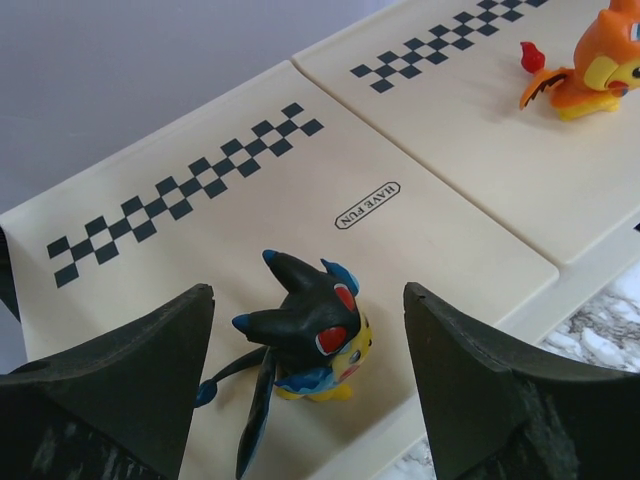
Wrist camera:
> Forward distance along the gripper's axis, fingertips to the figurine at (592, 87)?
0.101 m.
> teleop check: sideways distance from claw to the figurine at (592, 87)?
Right by 0.141 m.
